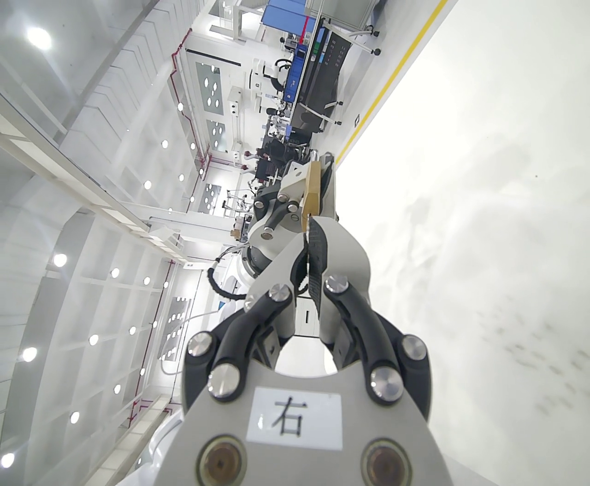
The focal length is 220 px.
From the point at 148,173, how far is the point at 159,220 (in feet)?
3.494

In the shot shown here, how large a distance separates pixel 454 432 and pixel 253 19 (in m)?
7.152

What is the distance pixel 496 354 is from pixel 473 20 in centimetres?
41.0

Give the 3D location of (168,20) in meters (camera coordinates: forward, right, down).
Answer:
(3.756, -2.454, -3.843)

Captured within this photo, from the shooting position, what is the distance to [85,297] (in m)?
3.512

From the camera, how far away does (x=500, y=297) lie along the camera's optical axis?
20.3 cm

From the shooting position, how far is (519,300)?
185 mm

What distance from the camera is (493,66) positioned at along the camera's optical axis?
0.788 ft

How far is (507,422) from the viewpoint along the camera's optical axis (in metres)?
0.170

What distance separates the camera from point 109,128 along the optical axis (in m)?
3.259

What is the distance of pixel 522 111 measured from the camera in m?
0.207

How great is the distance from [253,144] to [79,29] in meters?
4.406

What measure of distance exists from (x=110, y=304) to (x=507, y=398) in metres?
5.815

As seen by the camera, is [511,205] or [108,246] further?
[108,246]

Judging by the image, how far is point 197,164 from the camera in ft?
21.389

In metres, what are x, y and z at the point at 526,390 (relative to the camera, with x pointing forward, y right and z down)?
(0.163, 0.189, 0.138)

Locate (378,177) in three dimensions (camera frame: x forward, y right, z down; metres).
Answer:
(0.464, 0.166, -0.107)

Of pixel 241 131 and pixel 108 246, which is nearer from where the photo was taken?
pixel 108 246

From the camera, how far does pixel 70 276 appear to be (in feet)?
10.201

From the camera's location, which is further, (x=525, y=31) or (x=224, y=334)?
(x=525, y=31)

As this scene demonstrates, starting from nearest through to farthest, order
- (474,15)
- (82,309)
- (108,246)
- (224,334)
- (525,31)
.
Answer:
(224,334) → (525,31) → (474,15) → (82,309) → (108,246)

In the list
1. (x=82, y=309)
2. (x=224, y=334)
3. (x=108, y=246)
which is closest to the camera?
(x=224, y=334)

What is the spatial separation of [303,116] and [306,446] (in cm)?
410.1
